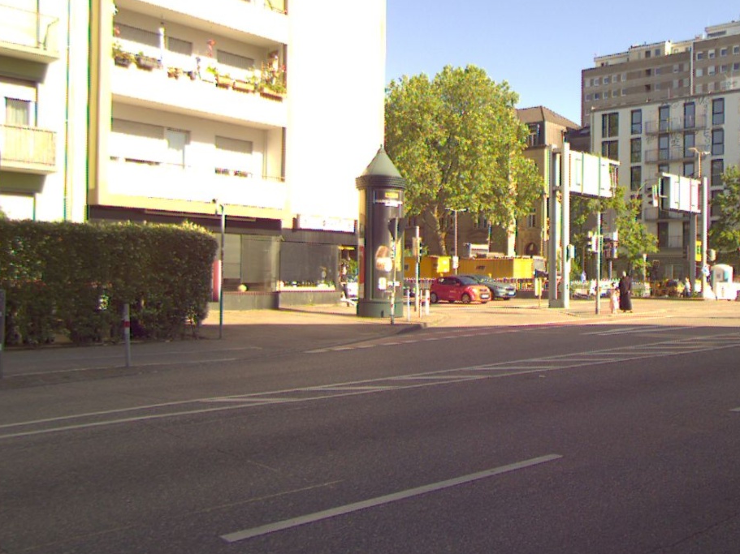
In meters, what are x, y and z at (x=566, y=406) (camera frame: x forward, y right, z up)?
(7.98, 2.00, -1.26)

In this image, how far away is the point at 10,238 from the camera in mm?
15534

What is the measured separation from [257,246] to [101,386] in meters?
18.9

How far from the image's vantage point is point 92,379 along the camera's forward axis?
11.1 metres

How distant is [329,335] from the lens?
60.5ft

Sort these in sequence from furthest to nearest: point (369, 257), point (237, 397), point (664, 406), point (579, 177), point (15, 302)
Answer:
point (579, 177) → point (369, 257) → point (15, 302) → point (237, 397) → point (664, 406)

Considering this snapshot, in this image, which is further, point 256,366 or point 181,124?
point 181,124

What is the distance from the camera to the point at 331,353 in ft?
46.4

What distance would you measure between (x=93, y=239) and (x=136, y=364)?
4251mm

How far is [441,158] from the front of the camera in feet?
239

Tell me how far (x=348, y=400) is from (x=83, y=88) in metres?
18.4

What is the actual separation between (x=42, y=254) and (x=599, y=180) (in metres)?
28.8

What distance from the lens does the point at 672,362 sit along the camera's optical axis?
1159 centimetres

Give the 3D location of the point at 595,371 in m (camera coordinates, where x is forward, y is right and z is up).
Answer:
(10.58, 3.05, -1.23)

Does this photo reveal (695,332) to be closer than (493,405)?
No

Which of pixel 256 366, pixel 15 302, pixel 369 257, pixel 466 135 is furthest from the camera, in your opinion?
pixel 466 135

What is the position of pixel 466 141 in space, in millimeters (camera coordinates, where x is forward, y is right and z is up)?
(71229, 8777, 11734)

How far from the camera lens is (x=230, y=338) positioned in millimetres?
17321

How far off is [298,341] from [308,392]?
8.10 metres

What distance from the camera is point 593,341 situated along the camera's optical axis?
1486 cm

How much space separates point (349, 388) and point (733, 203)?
66124 millimetres

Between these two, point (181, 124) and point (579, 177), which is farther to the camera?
point (579, 177)

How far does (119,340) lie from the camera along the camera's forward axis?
54.6ft
